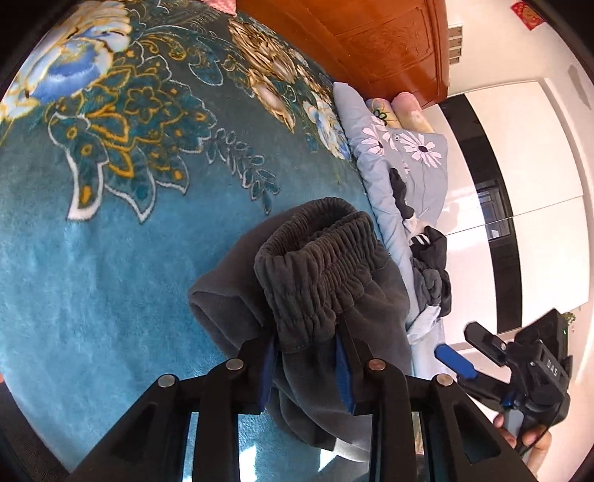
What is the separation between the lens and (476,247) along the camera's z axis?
1.431 m

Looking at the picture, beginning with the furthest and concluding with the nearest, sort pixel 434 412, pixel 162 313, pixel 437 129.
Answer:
pixel 437 129 > pixel 162 313 > pixel 434 412

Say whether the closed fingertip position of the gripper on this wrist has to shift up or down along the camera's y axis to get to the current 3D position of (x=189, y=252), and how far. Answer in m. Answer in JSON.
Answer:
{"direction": "up", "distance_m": 0.041}

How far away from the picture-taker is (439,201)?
96.9 cm

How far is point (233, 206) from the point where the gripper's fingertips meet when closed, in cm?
11.1

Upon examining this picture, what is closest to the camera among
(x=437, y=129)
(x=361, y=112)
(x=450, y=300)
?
(x=361, y=112)

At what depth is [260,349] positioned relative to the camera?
88 millimetres

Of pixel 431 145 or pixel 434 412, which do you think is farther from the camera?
pixel 431 145

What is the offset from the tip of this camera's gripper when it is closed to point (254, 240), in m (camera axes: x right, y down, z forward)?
(-0.030, -0.049, 0.018)

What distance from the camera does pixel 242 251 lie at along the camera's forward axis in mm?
139

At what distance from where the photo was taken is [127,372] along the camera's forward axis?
0.281 ft

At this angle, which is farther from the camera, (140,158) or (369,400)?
(140,158)

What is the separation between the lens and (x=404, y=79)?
74.6cm

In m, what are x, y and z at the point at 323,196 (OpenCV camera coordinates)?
(0.035, -0.097, 0.334)

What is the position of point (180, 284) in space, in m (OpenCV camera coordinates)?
(-0.075, 0.015, 0.129)

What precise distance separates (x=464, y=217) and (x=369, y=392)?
6.237 ft

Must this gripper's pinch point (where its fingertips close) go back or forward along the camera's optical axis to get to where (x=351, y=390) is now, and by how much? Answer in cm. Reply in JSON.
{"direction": "back", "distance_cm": 6.3}

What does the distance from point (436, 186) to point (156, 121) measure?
1.108 metres

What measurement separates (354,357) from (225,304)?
0.237 feet

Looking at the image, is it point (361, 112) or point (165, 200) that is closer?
point (165, 200)

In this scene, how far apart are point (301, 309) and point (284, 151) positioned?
9.43 inches

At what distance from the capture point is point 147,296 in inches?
4.27

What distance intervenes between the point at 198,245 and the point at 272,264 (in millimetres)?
73

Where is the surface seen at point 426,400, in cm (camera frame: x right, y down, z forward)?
(4.5, 5.0, 6.2)

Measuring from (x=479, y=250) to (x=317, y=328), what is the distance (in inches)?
76.57

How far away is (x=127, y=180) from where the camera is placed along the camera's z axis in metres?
0.107

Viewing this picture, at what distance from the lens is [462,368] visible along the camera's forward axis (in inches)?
6.91
